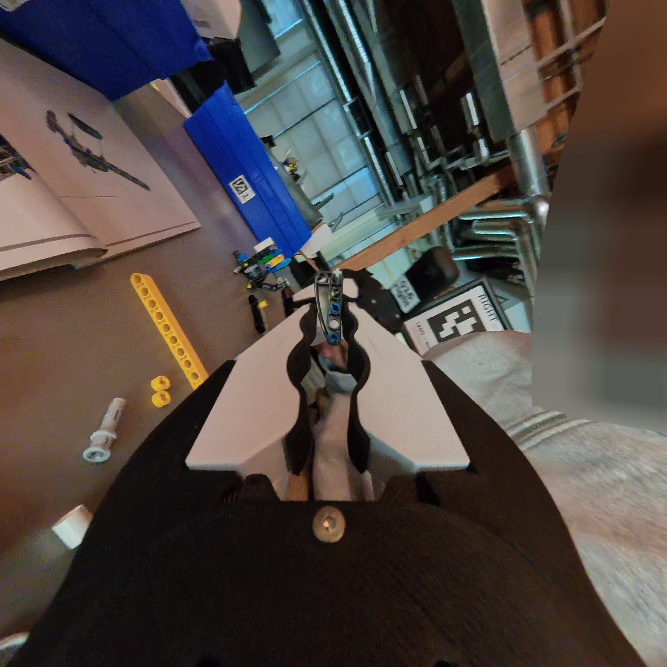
what depth is the grey pin near (x=103, y=431) at 9.7 centimetres
Give me the depth of the tabletop near (x=108, y=343). 12.5 centimetres
Tell me which of pixel (x=269, y=24) and pixel (x=384, y=497) is more distant from the lens. pixel (x=269, y=24)
In this picture, how far from the camera is pixel (x=337, y=510)? 5.2 centimetres
